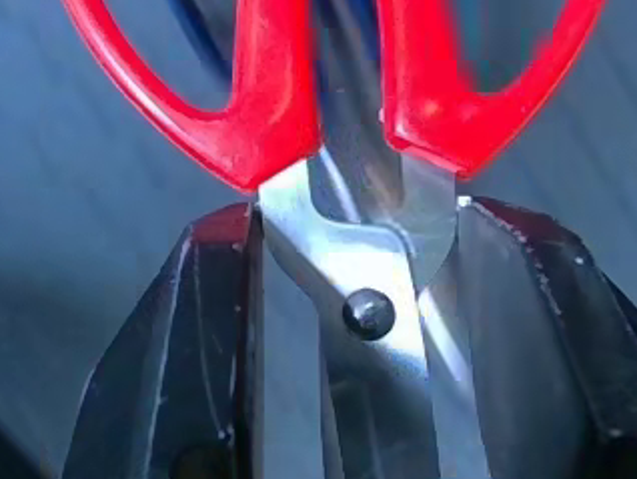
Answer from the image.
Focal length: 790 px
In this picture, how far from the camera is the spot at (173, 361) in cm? About 6.9 centimeters
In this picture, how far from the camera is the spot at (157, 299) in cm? About 7.9 centimeters
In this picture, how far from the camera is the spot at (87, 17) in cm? About 9.4 centimeters
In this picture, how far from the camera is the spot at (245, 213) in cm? About 9.5 centimeters
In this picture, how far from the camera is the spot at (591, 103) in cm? About 26.9 centimeters
